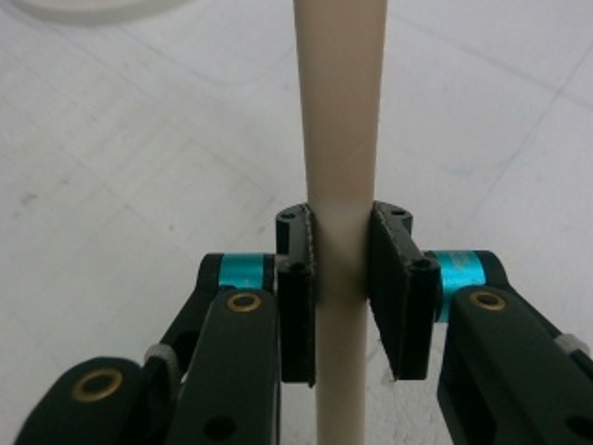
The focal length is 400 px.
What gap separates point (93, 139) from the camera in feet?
0.710

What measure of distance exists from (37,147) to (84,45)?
0.075 meters

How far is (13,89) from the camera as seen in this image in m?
0.239

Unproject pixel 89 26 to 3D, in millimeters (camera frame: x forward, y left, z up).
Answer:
(254, 131, 124)

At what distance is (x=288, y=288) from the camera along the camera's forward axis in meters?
0.074

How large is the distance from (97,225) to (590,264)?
8.56 inches

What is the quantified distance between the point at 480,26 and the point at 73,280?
24.4 centimetres

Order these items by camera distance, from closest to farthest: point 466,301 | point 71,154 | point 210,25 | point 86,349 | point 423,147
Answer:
point 466,301 < point 86,349 < point 423,147 < point 71,154 < point 210,25

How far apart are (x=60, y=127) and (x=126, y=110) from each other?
0.039 m

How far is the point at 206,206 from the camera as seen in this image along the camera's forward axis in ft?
0.628

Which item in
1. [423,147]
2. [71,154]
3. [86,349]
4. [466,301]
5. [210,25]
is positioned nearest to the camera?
[466,301]

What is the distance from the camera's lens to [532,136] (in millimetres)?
187

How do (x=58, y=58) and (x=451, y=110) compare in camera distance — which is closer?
(x=451, y=110)

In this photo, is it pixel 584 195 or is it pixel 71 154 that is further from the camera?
pixel 71 154

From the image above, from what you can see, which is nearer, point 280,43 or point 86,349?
point 86,349

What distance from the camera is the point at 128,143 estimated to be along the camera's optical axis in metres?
0.212

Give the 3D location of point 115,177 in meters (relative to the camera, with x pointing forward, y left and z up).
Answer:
(0.205, 0.092, 0.023)

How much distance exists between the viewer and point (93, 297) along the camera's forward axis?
0.180m

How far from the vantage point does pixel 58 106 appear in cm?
22.9

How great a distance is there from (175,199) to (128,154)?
40mm

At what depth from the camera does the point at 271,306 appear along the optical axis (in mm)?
65

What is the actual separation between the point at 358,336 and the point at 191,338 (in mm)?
47

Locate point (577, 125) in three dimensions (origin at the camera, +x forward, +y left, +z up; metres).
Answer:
(0.186, -0.131, 0.046)
